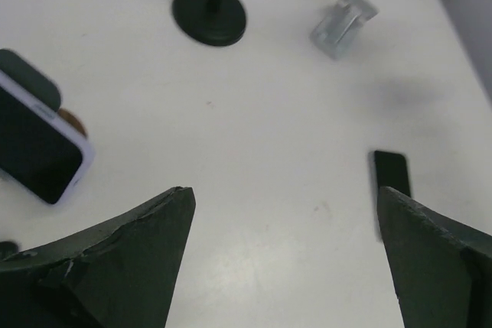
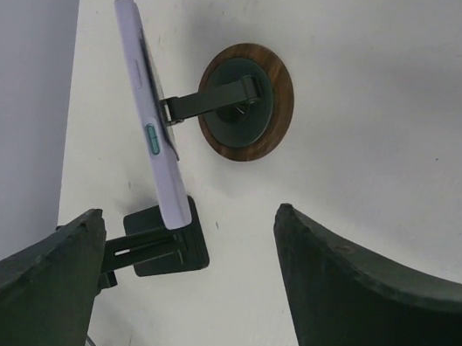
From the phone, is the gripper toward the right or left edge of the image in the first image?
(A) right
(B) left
(A)

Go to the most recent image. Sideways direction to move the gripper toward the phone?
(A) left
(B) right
(A)

